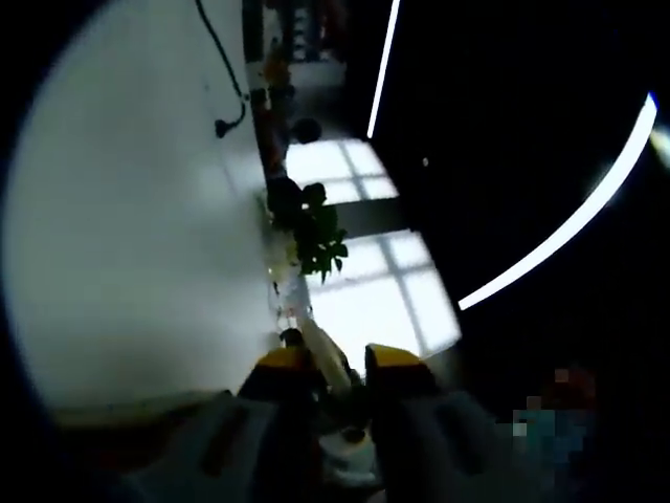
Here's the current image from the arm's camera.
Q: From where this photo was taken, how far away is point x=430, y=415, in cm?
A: 4.8 cm.
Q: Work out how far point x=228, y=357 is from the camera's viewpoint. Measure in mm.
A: 242 mm.
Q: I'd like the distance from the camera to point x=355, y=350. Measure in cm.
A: 223.7 cm.
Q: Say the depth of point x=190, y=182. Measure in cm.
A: 21.4 cm.
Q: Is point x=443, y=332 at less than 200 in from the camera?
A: Yep.
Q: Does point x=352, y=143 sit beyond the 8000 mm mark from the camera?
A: Nope.
